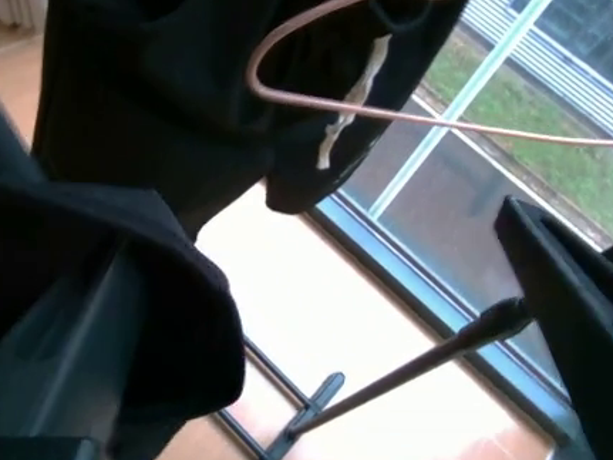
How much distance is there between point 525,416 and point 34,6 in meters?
1.907

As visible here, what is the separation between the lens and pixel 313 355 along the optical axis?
1184 millimetres

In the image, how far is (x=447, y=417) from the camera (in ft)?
4.000

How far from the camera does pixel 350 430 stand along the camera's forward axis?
1.127 meters

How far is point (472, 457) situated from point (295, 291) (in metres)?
0.625

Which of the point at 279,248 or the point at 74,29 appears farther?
the point at 279,248

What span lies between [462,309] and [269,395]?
612 millimetres

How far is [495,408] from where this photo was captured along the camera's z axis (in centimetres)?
127.6

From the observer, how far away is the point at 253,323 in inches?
46.29

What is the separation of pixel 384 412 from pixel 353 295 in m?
0.312

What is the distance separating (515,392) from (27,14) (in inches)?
73.10

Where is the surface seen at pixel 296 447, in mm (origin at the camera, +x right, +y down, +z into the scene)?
(-23, 508, 1074)

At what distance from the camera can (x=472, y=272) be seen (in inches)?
51.87

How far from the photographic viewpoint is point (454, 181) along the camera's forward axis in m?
1.153

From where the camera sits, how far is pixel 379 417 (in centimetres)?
116.3

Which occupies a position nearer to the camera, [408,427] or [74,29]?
[74,29]

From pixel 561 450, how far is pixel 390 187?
0.845 meters

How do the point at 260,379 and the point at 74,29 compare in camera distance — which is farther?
the point at 260,379

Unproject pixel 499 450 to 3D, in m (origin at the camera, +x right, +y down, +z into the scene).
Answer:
(0.510, 0.582, 1.222)

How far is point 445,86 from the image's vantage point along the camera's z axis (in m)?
1.001

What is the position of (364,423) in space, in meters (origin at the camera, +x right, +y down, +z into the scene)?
(0.145, 0.480, 1.147)
